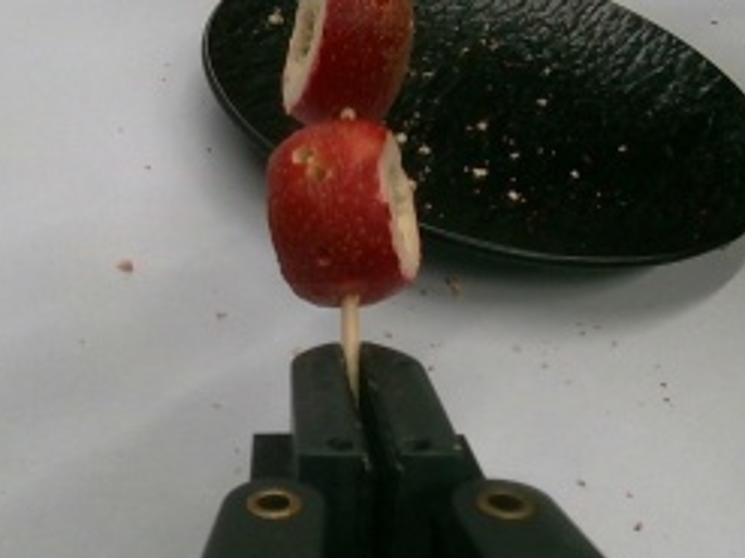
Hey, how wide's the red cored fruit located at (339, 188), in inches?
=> 0.8 inches
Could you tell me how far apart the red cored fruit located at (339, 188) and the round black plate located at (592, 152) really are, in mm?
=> 193 millimeters
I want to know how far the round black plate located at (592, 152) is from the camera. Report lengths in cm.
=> 23.7 centimeters
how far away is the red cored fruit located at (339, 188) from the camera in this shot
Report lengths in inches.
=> 3.3 inches
